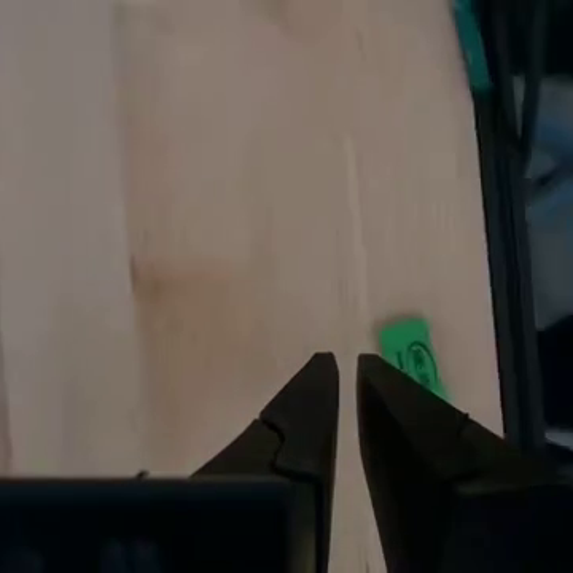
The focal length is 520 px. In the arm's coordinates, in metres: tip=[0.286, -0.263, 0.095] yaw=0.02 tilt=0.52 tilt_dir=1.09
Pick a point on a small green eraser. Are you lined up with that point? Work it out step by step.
Small green eraser: at (406, 347)
Going straight down, the gripper lands at: (264, 363)
Error right in the picture ≈ 0.063 m
Error up in the picture ≈ 0.007 m
Picture right, in the arm's axes = (cos(yaw), sin(yaw)) = (cos(0.02), sin(0.02)) = (1.000, 0.020)
Picture up, in the arm's axes = (-sin(yaw), cos(yaw)) = (-0.020, 1.000)
Move = error right × picture right + error up × picture up = 0.063 × (1.000, 0.020) + 0.007 × (-0.020, 1.000) = (0.063, 0.008) m
Target = tip + move = (0.286, -0.263) + (0.063, 0.008) = (0.349, -0.255) m
Length of the move = √(0.063² + 0.008²) = 0.064 m
Lined up (within 0.02 m)? 0.064 ≥ 0.02, so no
